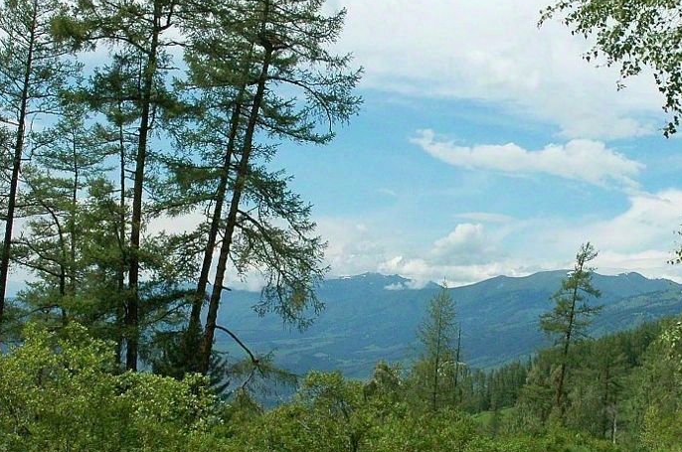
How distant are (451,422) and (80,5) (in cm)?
1384

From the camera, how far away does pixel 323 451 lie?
9.53m

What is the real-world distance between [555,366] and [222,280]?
53.3m

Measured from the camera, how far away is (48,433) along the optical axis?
639 cm

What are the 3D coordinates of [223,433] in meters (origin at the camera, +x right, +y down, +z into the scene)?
(-1.49, 2.66, 9.70)

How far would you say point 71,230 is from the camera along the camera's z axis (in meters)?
23.1

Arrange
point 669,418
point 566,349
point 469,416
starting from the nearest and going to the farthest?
point 469,416 < point 669,418 < point 566,349

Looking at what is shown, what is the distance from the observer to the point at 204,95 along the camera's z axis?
19350mm

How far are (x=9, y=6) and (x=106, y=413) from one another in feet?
65.0

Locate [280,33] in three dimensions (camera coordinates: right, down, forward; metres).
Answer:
(-1.45, -4.72, 19.16)

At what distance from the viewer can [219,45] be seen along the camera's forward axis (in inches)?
760

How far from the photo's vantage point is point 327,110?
63.9ft

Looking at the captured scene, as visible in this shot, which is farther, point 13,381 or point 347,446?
point 347,446

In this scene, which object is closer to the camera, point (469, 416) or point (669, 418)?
point (469, 416)

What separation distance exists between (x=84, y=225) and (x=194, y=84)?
4845 millimetres

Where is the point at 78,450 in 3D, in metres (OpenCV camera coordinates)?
(-2.21, 1.91, 6.50)

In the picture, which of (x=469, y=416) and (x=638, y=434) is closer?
(x=469, y=416)

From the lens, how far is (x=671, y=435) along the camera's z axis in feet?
127

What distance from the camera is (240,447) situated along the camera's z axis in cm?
927

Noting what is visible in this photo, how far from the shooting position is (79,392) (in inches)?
272

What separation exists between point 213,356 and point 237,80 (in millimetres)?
7077

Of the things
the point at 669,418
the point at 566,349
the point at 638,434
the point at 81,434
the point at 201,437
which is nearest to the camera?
the point at 81,434

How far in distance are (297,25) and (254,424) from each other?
11927mm
